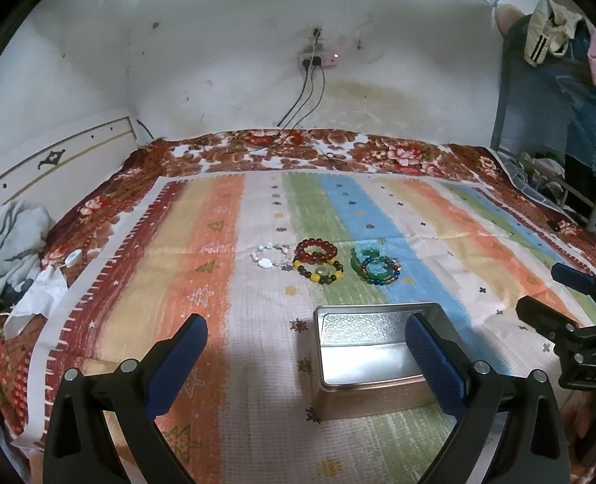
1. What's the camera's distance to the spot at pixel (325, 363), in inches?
Somewhere near 9.4 inches.
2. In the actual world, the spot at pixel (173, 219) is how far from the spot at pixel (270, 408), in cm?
I'd say 46.3 centimeters.
